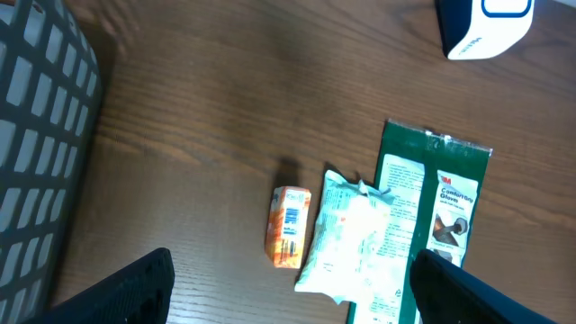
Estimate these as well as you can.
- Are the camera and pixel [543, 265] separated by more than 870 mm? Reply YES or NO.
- NO
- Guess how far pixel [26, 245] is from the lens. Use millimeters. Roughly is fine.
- about 200 mm
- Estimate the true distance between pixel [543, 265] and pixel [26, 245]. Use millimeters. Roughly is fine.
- about 559 mm
